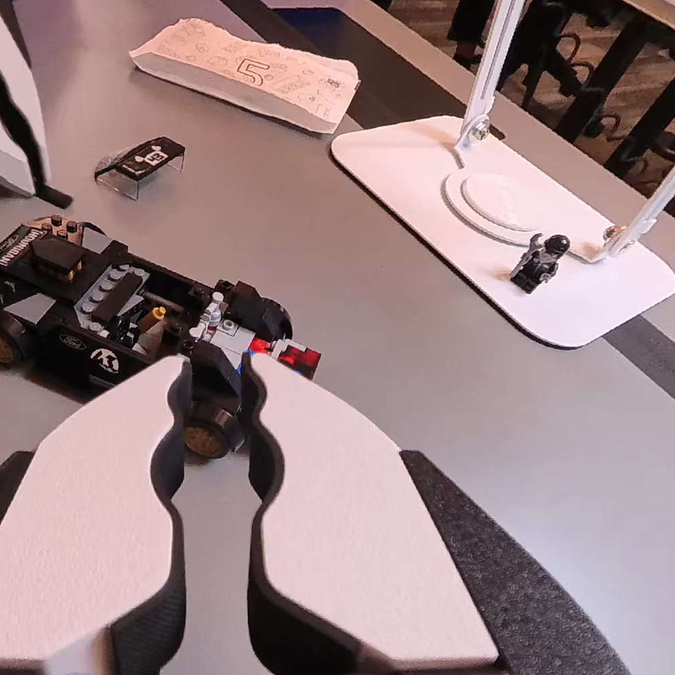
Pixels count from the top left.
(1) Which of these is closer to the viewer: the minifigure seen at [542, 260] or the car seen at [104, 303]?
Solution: the car
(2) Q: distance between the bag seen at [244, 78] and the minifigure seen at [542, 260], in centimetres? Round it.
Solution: Estimated: 27 centimetres.
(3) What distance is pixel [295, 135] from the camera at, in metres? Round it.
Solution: 0.43 metres, roughly.
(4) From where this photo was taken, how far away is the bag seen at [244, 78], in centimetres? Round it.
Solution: The camera is 46 centimetres from the bag seen at [244, 78].
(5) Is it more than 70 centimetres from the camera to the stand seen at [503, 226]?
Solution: No
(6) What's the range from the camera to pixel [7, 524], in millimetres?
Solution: I'd say 69 millimetres.
